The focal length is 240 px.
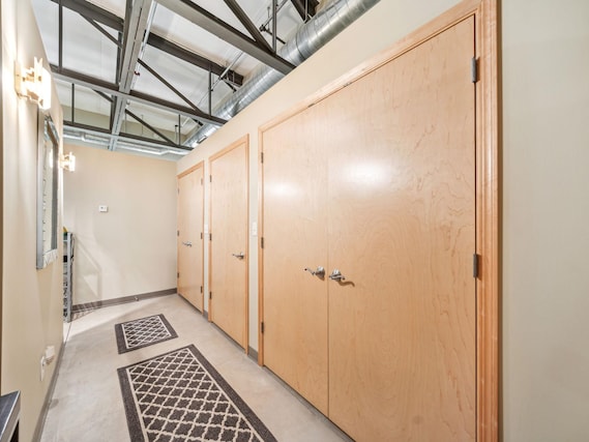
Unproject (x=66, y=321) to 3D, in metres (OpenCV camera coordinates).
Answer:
(-3.14, 1.39, 3.47)

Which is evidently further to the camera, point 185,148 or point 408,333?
point 185,148

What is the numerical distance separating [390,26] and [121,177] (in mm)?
4639

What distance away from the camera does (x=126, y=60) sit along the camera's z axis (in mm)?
2249

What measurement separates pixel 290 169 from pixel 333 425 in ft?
6.01

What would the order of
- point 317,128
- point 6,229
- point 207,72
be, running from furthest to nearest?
1. point 207,72
2. point 317,128
3. point 6,229

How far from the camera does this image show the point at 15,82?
3.82 ft

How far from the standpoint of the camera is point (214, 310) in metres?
3.18

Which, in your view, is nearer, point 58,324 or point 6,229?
point 6,229

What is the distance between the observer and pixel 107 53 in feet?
9.60

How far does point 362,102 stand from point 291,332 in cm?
173

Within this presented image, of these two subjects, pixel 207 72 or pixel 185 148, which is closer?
pixel 207 72

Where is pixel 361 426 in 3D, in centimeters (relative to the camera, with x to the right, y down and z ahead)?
(40, 121, 137)

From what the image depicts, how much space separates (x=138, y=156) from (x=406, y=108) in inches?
184

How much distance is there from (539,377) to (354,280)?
824 mm

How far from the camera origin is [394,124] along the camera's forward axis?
1195mm

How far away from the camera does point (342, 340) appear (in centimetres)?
149

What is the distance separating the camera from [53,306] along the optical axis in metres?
2.17

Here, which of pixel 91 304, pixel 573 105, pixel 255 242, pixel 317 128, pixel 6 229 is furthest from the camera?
pixel 91 304

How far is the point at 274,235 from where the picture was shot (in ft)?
6.80

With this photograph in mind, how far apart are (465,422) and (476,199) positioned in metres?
0.94

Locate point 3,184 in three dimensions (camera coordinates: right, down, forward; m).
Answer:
(-1.16, -0.15, 1.02)

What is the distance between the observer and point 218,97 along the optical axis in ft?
12.6
